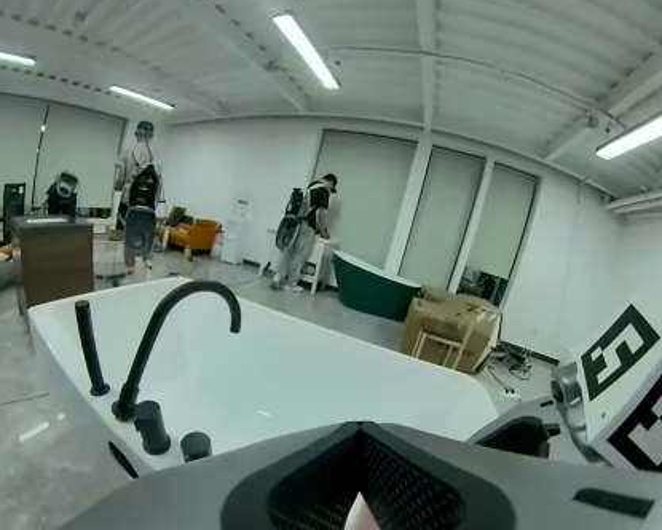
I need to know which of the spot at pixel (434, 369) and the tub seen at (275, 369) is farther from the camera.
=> the tub seen at (275, 369)
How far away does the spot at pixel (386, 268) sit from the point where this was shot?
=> 3.60 m
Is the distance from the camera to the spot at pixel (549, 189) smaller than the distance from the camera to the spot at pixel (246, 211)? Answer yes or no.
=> yes
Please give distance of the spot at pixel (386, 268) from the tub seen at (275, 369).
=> 2.87 m
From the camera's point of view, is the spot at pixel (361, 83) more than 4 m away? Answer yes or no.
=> no
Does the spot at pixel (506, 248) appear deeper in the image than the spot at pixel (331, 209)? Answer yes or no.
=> no
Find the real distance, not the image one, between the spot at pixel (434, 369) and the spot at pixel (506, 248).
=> 3.15 m
